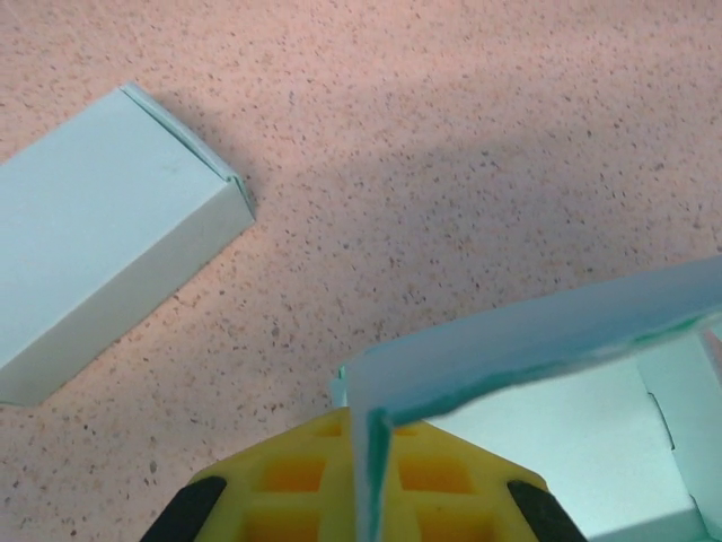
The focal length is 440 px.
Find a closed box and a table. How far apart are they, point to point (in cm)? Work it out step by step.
Closed box: at (102, 237), depth ≈ 21.3 cm
Table: at (451, 136), depth ≈ 28.8 cm
Gap in the image plane ≈ 20.0 cm
Depth gap = 28.8 − 21.3 = 7.5 cm
Straight-line distance = √(gap in the image plane² + depth gap²) = √(20.0² + 7.5²) = 21.4 cm
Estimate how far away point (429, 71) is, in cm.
31.4
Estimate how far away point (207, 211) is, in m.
0.225
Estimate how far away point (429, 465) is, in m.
0.071
